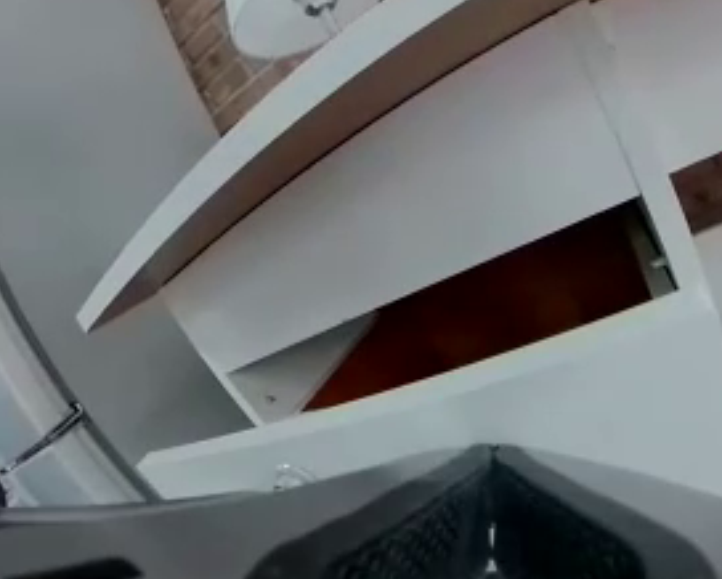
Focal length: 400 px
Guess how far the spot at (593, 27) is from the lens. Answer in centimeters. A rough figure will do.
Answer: 11
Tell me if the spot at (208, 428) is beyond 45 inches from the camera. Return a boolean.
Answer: False
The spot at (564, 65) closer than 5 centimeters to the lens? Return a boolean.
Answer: False
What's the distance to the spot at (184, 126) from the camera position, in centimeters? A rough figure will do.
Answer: 76
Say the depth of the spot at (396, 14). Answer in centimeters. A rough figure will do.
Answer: 9
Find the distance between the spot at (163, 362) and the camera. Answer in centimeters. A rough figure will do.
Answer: 57
